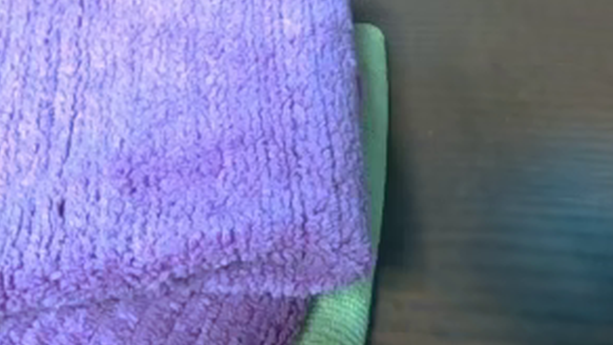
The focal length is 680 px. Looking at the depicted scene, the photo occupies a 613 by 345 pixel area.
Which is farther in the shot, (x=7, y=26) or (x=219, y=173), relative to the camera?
(x=7, y=26)

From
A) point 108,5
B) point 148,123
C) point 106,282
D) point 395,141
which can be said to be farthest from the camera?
point 395,141

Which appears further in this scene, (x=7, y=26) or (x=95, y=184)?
(x=7, y=26)

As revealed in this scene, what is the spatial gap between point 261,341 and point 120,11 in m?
0.103

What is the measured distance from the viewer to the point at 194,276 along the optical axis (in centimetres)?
16.9

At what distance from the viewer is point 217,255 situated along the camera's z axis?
0.158 m

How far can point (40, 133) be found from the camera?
18.8 cm

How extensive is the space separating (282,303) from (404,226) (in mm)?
58

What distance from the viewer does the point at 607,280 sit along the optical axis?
0.640 feet

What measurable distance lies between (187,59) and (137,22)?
2.4 centimetres

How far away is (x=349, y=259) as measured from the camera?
0.160 meters

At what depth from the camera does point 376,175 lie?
0.222 meters

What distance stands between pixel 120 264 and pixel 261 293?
0.033 m

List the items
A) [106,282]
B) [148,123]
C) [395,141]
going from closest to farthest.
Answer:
[106,282] → [148,123] → [395,141]

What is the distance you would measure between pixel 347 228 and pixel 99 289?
56 millimetres

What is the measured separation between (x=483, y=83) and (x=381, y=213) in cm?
6.8

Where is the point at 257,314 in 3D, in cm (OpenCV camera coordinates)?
(-1.1, 3.5, 17.6)

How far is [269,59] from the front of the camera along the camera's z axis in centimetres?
18.6

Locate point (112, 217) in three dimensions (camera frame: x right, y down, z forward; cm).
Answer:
(-4.3, 1.0, 16.6)

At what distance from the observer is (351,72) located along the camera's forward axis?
18.8 cm

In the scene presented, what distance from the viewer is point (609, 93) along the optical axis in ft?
0.766

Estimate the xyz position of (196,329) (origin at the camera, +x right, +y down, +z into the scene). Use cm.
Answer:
(-2.5, 3.7, 17.2)

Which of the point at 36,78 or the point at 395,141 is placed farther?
the point at 395,141
